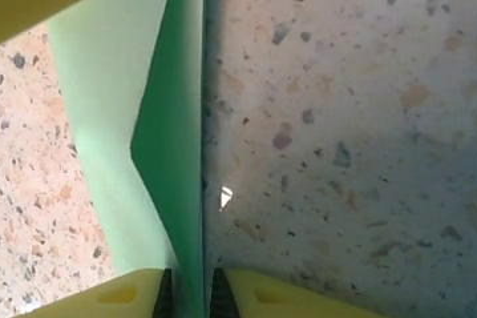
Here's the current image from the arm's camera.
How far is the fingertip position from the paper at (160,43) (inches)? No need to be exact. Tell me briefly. Distance is 2 inches.
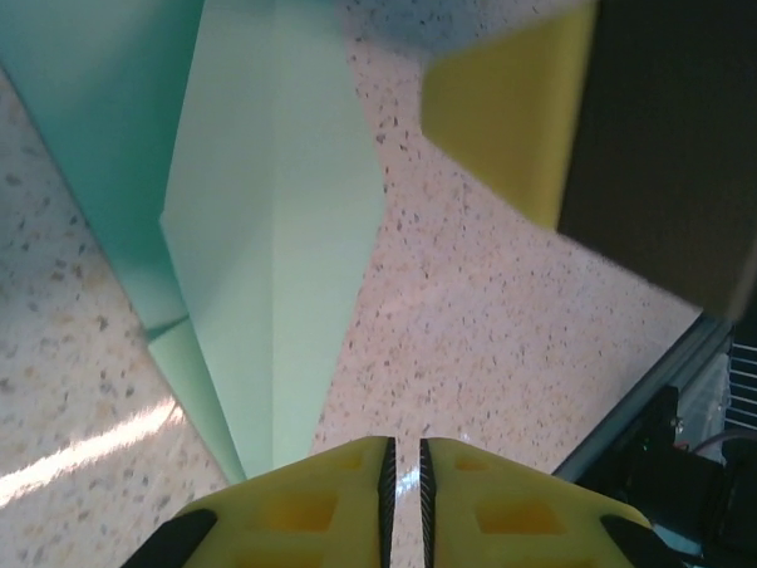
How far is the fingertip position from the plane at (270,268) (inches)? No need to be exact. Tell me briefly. Distance is 3 inches.
